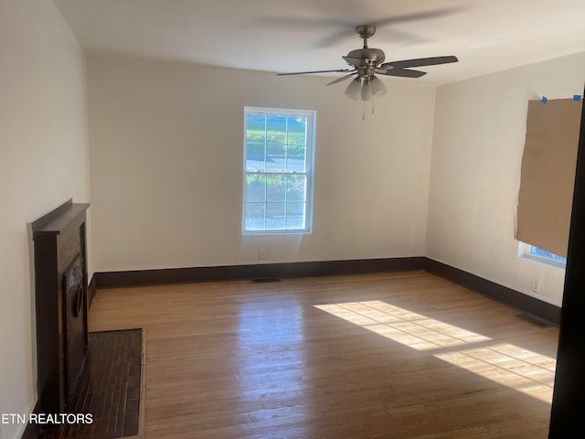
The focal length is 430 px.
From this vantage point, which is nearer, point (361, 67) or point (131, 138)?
point (361, 67)

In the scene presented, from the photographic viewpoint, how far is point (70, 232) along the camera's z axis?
258 centimetres

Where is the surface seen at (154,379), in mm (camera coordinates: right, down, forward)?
(-925, 1066, 2865)

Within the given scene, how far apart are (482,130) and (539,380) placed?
2904mm

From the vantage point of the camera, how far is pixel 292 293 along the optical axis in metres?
4.78

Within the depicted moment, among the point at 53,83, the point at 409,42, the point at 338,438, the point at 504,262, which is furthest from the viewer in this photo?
the point at 504,262

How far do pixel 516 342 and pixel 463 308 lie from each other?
823 millimetres

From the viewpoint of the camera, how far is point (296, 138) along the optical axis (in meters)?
5.32

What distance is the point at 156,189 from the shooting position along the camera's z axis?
15.9 feet

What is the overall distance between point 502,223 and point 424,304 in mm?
1234

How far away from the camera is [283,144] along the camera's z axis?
528 cm

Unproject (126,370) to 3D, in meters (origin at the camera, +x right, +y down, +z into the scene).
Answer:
(-1.15, 1.05, 2.96)

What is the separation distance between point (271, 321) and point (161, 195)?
1998 mm

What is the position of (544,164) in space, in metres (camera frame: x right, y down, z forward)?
(2.38, -0.52, 4.06)

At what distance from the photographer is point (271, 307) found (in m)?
4.30

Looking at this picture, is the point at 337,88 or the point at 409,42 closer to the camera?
the point at 409,42

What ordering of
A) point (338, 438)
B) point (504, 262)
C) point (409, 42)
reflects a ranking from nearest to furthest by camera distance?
point (338, 438) < point (409, 42) < point (504, 262)

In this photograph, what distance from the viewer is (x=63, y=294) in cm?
237

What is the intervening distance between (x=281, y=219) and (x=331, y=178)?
0.82m

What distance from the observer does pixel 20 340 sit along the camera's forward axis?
81.3 inches

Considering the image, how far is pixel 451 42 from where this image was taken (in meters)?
3.62

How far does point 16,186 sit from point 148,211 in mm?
2848

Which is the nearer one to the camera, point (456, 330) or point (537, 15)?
point (537, 15)
